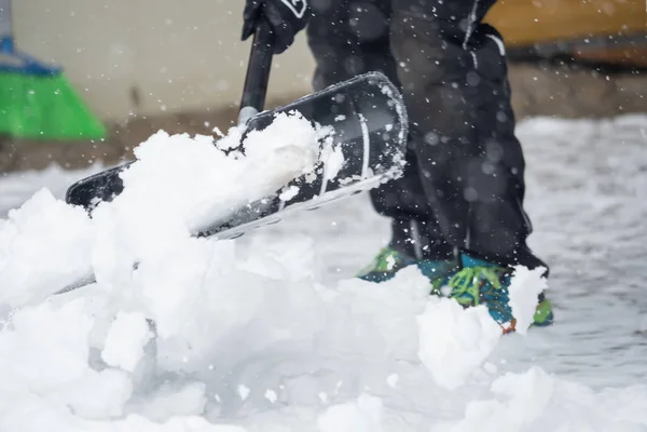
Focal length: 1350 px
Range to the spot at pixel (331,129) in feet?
6 ft
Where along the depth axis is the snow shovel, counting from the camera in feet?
6 ft
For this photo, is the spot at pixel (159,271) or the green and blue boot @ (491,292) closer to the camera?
the spot at pixel (159,271)
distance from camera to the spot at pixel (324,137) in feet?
6 ft
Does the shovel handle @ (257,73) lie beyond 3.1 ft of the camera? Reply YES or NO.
YES
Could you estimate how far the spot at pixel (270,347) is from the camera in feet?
6 ft
